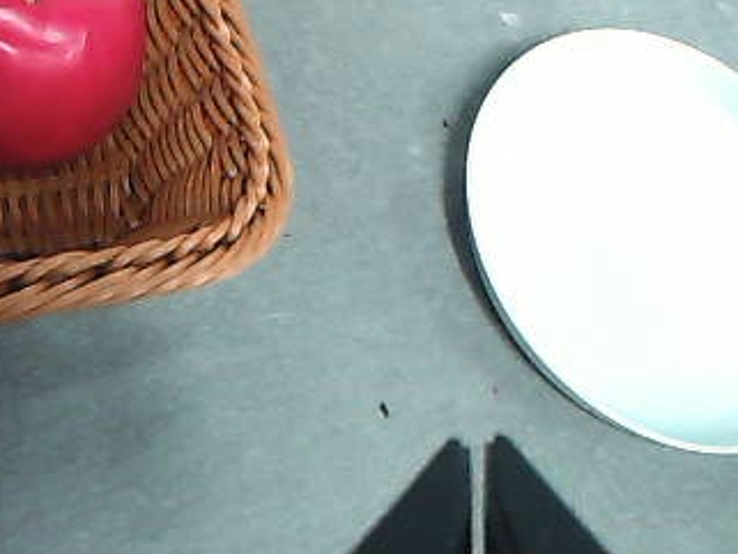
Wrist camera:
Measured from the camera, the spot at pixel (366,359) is 367 mm away.
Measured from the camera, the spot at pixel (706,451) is 382 mm away.
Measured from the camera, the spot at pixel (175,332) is 349 mm away.
